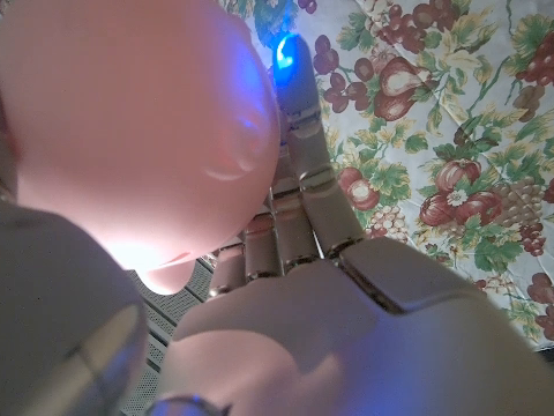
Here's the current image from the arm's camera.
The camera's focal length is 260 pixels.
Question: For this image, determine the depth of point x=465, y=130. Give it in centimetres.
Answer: It's roughly 46.8 centimetres from the lens.

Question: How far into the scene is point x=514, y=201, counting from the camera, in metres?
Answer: About 0.504 metres.

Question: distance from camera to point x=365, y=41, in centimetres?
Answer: 44.1 centimetres from the camera.

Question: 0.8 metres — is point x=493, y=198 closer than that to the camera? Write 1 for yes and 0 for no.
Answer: 1

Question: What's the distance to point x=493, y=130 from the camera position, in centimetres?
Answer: 46.2 centimetres or so.

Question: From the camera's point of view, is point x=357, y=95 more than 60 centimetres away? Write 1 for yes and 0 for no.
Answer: 0

